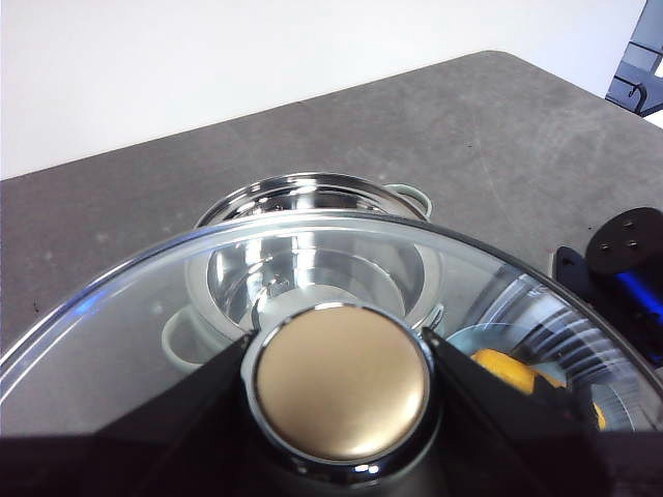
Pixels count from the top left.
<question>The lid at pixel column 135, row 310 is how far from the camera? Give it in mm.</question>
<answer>169 mm</answer>
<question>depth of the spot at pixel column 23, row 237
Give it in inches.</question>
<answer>24.8 in</answer>
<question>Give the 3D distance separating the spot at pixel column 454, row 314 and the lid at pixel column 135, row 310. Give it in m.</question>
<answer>0.118 m</answer>
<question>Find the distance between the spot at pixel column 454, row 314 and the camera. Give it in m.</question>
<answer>0.183 m</answer>
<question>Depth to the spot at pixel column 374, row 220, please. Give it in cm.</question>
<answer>18.6 cm</answer>
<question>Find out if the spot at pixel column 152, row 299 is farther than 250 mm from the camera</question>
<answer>no</answer>
